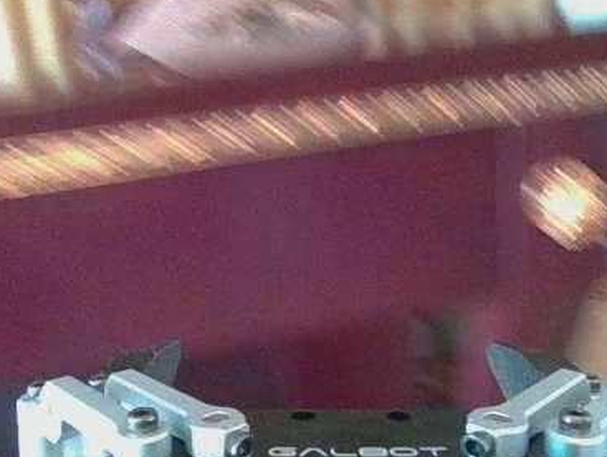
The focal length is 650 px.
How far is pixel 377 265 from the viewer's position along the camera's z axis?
45.4 cm

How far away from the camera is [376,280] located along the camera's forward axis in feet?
1.486

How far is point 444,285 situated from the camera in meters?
0.463

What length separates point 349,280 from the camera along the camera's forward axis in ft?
1.496

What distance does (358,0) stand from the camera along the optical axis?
1869 mm

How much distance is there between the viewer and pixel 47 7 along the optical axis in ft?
7.108

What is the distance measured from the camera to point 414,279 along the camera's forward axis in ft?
1.498

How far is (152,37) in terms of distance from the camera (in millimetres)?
1795

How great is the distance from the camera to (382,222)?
0.460 meters
